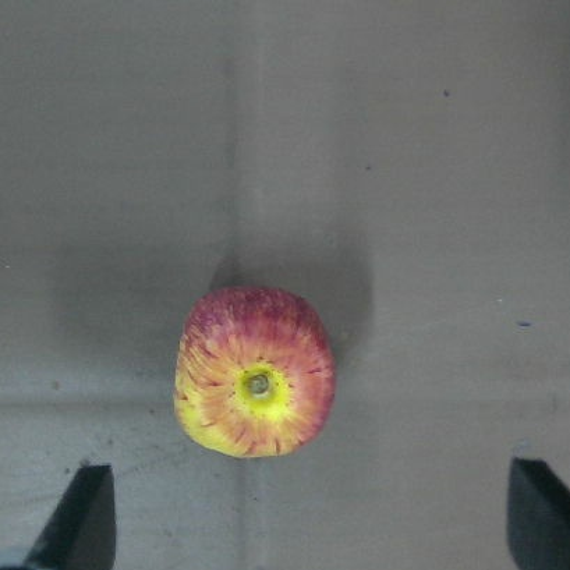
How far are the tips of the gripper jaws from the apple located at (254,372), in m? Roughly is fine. It measures 0.09 m.
